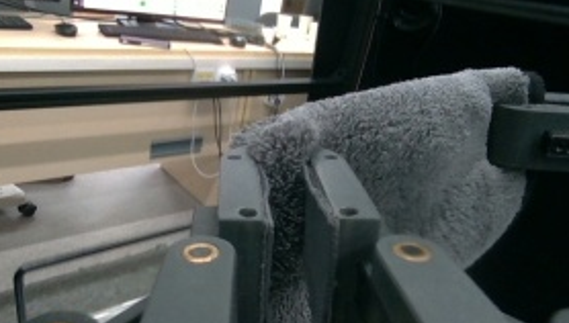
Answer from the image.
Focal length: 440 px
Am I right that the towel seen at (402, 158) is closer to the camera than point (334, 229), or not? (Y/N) N
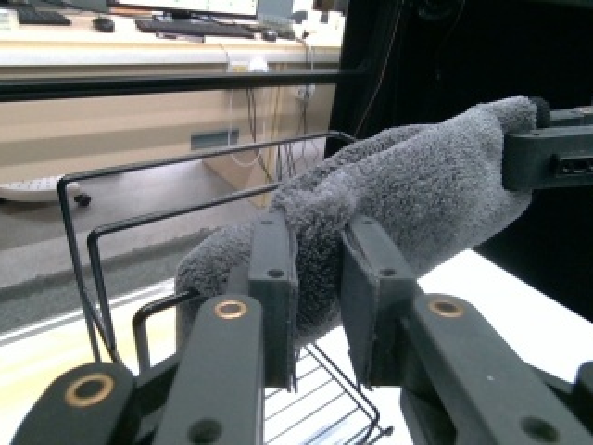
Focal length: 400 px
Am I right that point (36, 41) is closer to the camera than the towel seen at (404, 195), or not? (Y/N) N
